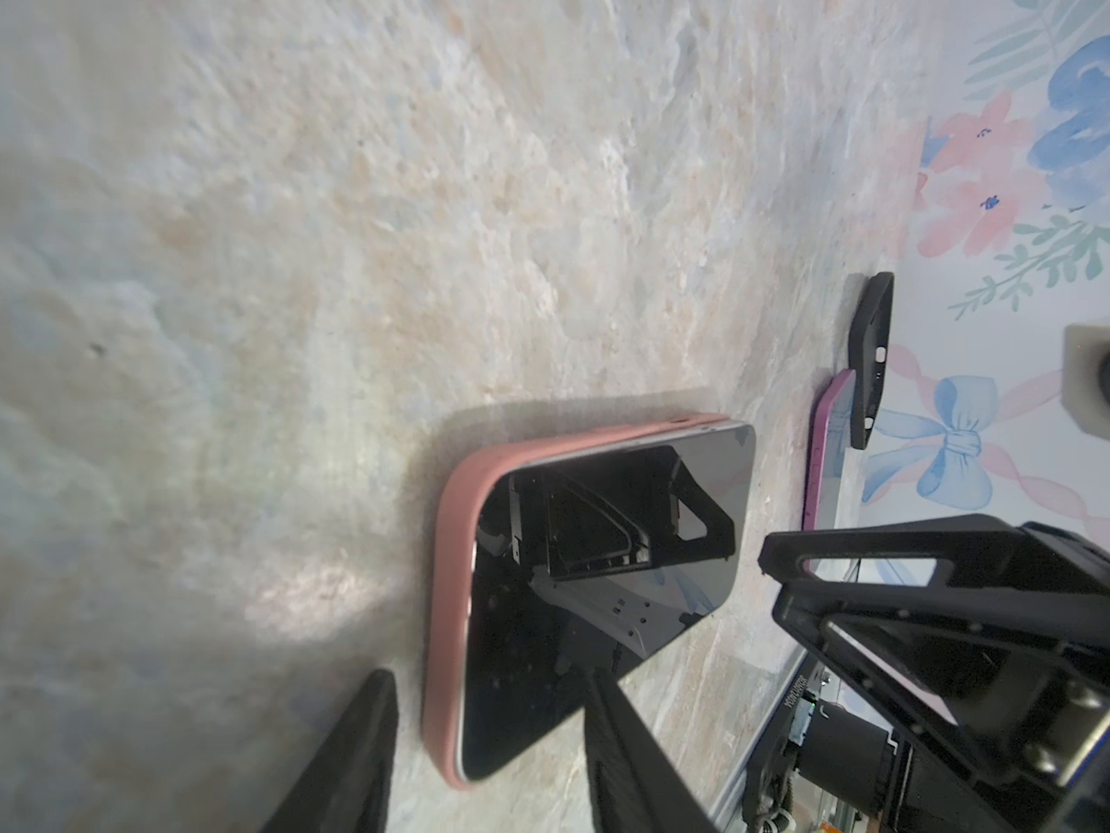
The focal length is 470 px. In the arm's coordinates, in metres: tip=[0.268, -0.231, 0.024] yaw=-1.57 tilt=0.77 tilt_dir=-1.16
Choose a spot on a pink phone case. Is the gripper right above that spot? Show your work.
Pink phone case: pixel (447, 577)
Where the gripper would land: (471, 685)
Gap right in the image ≈ -0.002 m
Gap up in the image ≈ 0.021 m
Image right, in the arm's axes = (cos(yaw), sin(yaw)) = (cos(-1.57), sin(-1.57)) = (0.001, -1.000)
Image up, in the arm's axes = (-sin(yaw), cos(yaw)) = (1.000, 0.001)
Move = gap right × image right + gap up × image up = -0.002 × (0.001, -1.000) + 0.021 × (1.000, 0.001) = (0.021, 0.002) m
New position = tip + move = (0.268, -0.231) + (0.021, 0.002) = (0.289, -0.229) m
Distance to move = √(0.021² + 0.002²) = 0.021 m
Lined up (within 0.02 m)? 0.021 ≥ 0.02, so no
